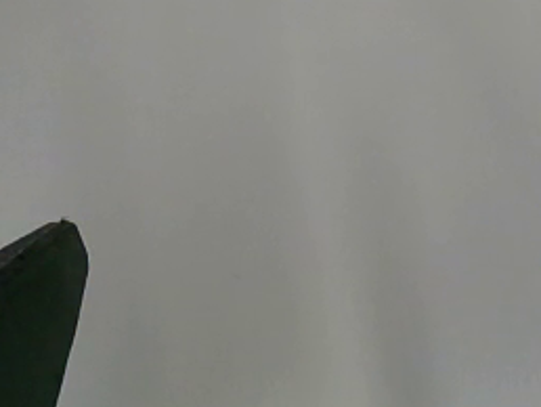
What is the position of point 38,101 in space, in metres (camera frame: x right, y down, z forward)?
(-0.124, -0.055, 0.447)

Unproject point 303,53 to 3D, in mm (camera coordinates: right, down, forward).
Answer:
(17, -78, 423)

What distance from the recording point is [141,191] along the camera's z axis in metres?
0.422

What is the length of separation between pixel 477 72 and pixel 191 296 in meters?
0.179

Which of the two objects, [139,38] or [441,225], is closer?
[441,225]

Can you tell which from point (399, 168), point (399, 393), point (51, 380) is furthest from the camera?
point (399, 168)

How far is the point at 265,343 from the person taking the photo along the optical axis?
1.278 ft

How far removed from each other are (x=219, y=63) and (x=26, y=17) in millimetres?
119

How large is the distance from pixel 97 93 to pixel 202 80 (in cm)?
5.8

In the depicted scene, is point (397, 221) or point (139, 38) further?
point (139, 38)

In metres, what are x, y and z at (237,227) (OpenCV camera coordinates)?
(-0.015, 0.011, 0.406)

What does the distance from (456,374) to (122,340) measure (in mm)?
158

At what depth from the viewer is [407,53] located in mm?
411

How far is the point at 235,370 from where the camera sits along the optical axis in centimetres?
38.9

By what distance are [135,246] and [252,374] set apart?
87mm

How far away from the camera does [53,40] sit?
455mm

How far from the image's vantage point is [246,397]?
0.385 meters

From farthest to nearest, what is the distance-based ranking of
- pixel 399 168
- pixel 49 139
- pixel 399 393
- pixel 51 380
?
pixel 49 139
pixel 399 168
pixel 399 393
pixel 51 380

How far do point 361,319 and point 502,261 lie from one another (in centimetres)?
7.1

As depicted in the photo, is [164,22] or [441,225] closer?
[441,225]

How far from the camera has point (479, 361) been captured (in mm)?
367

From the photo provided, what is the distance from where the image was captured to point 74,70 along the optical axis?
448 millimetres

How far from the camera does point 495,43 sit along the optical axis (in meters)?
0.402
